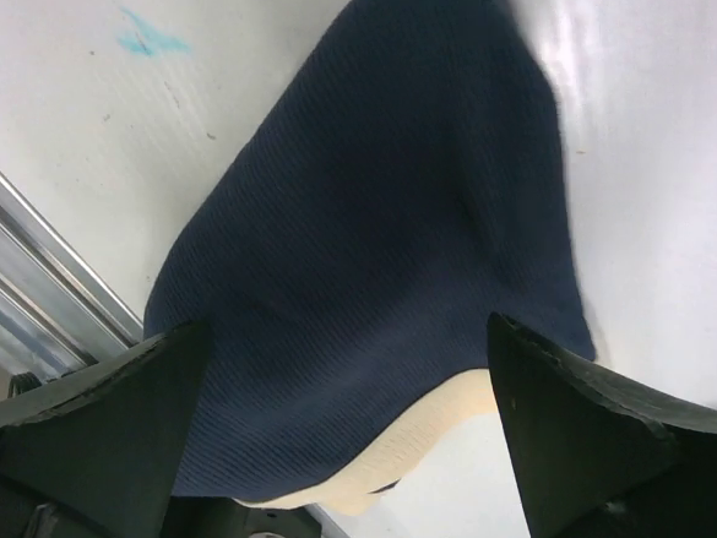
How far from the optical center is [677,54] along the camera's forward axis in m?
0.119

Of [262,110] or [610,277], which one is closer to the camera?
[262,110]

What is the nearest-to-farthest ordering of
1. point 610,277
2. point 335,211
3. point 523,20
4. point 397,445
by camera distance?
point 523,20, point 335,211, point 610,277, point 397,445

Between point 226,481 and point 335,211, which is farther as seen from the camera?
point 226,481

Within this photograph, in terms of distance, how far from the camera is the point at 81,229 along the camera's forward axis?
0.591ft

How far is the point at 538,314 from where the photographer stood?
0.561 feet

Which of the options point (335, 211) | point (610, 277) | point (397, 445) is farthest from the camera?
point (397, 445)

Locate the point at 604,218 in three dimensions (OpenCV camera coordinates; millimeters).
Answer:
(79, -16, 153)

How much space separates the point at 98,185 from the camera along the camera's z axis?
166 millimetres

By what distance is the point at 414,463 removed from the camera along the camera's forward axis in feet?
0.725

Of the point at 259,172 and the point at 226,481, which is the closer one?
the point at 259,172

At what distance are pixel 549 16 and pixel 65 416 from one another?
13.3cm

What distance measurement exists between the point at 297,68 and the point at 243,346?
0.280ft

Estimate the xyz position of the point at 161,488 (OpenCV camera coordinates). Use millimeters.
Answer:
(-47, 52, 115)

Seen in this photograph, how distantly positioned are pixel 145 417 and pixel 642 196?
150 millimetres

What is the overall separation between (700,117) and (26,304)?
260 mm

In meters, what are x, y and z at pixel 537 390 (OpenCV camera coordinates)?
(0.039, 0.026, 0.105)

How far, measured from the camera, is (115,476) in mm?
94

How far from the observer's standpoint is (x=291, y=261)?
5.74 inches

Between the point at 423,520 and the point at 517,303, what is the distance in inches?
8.70

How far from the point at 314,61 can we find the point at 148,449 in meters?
0.100

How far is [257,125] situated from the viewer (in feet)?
0.474

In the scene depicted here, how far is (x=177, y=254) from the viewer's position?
0.151 metres
